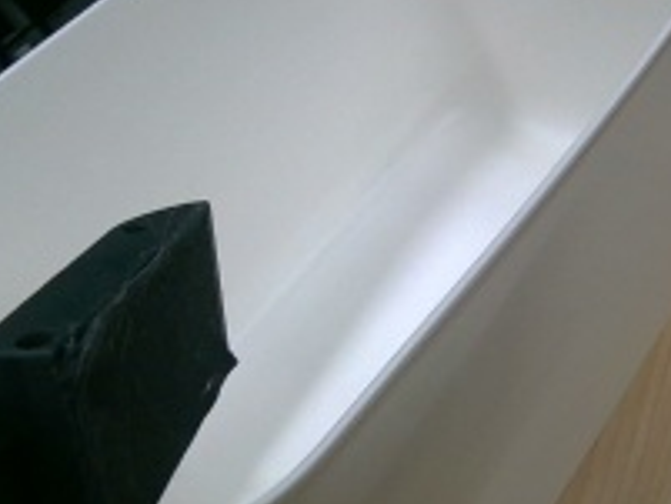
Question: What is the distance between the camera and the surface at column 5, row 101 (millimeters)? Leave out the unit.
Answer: 248

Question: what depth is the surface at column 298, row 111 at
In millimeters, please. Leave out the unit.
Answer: 329

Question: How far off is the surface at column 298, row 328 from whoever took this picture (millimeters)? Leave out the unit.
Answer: 322

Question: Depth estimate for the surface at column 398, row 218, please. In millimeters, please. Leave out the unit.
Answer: 340

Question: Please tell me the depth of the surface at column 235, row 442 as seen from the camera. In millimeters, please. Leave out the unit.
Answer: 299

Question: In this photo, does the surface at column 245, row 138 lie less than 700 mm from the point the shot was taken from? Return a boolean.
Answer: True

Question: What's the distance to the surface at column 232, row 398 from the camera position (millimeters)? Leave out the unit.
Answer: 312

